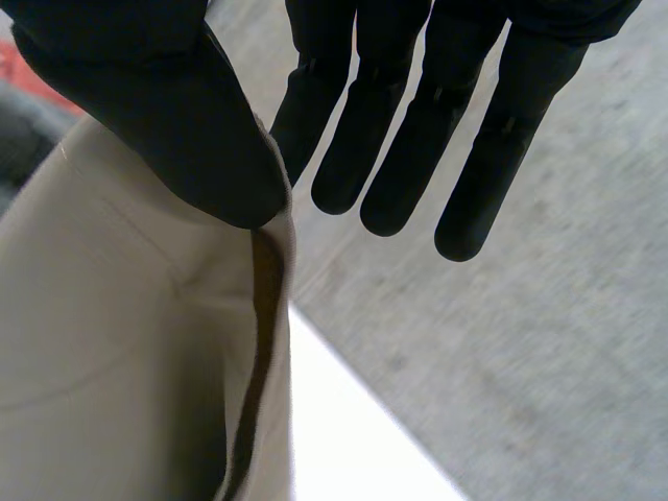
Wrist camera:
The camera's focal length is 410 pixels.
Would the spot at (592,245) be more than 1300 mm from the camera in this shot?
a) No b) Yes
a
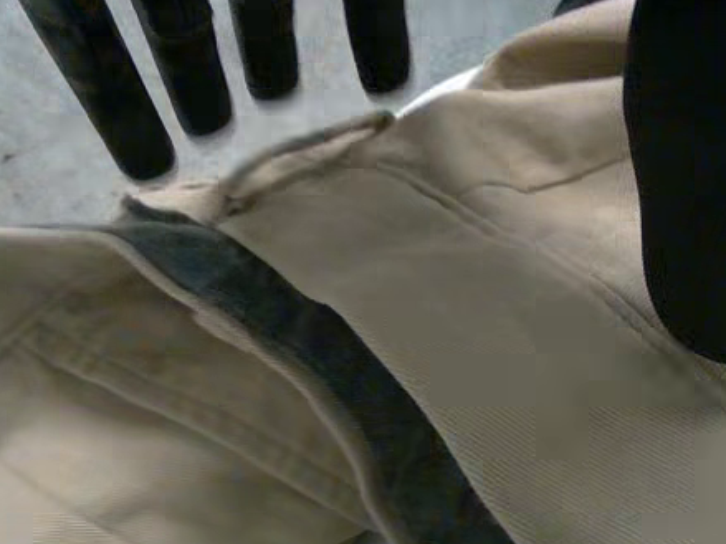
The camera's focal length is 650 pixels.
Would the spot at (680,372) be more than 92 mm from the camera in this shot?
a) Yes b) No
a
